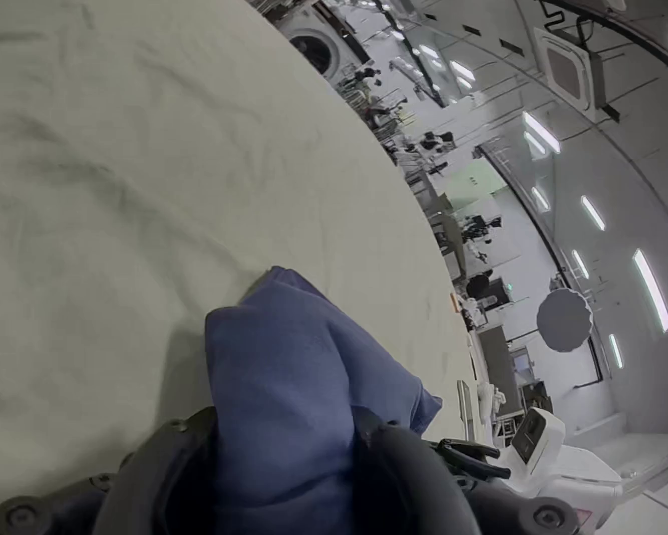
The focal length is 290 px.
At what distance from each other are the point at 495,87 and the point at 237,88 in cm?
857.3

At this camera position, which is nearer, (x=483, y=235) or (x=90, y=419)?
(x=90, y=419)

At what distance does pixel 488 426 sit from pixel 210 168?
103.8cm

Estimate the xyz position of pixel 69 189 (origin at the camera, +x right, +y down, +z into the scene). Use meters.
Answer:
(-0.095, -0.032, 0.071)

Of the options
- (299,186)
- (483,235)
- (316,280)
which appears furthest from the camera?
(483,235)

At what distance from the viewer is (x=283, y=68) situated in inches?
16.92

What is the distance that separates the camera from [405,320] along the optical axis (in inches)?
13.86

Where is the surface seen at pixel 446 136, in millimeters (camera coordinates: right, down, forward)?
(2153, -2444, 4775)

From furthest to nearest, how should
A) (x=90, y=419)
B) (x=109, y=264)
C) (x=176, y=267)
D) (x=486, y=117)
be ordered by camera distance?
(x=486, y=117) > (x=176, y=267) > (x=109, y=264) > (x=90, y=419)

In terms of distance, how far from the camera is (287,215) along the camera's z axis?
203mm

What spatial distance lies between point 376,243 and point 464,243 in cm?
489.5

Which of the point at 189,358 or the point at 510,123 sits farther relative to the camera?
the point at 510,123

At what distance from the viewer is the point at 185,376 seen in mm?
89

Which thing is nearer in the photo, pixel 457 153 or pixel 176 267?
pixel 176 267

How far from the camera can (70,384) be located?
5.2 cm

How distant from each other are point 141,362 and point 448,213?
5956mm

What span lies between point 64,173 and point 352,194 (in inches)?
13.17

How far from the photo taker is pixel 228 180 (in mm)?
159

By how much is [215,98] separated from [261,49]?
0.297 metres

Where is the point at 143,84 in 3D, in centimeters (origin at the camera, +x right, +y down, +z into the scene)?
(-10.8, -11.5, 12.2)

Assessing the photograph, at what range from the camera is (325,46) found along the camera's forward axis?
64.26 inches

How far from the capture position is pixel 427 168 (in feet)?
17.140

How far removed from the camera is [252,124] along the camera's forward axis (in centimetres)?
21.7
